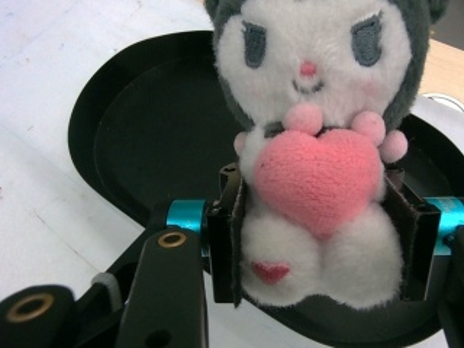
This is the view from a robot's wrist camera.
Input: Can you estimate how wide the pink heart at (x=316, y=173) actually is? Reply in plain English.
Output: To fit around the pink heart at (x=316, y=173), the fingers should spread 2.7cm.
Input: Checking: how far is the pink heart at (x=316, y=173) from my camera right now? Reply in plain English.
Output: The picture puts the pink heart at (x=316, y=173) at a depth of 7.2cm.
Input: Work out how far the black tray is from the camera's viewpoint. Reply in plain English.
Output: From the viewpoint of this photo, the black tray is 25.8cm away.
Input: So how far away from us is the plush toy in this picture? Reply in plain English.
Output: Along the camera's viewing axis, the plush toy is 7.6cm out.
